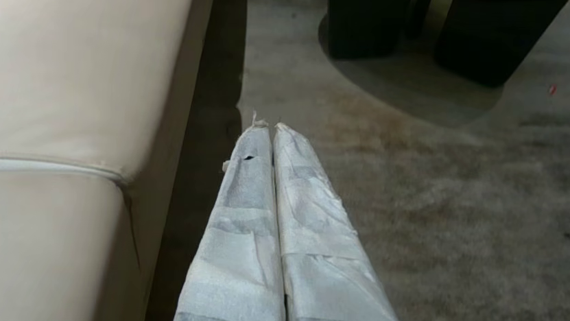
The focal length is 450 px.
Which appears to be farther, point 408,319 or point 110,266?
point 408,319

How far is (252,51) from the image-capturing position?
5.141 ft

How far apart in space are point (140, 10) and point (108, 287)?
20.32 inches

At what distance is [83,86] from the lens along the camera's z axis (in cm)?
55.7

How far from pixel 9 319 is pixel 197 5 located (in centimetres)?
77.3

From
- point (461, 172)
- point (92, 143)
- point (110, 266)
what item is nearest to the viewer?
point (110, 266)

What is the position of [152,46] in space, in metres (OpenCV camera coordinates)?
(-0.199, -0.170, 0.653)

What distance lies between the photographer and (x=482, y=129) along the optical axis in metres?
1.35

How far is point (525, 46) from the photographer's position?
4.566 ft

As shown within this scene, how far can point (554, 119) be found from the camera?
1430 mm

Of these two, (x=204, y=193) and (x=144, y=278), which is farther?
(x=204, y=193)

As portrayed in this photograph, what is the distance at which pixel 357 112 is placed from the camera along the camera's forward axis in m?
1.35

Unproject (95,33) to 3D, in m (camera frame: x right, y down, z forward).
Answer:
(-0.292, -0.196, 0.657)

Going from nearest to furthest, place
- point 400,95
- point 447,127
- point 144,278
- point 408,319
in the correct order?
point 144,278
point 408,319
point 447,127
point 400,95

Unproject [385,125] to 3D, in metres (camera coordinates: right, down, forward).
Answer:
(0.278, -0.099, 1.314)

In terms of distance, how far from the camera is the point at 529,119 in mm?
1415

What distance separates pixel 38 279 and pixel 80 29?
457 millimetres

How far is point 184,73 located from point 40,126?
0.34 meters

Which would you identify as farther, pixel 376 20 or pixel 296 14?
pixel 296 14

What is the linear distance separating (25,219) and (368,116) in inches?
42.45

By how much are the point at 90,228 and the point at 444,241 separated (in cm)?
81.8

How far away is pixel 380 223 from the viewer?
1031 mm

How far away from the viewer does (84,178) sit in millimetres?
441
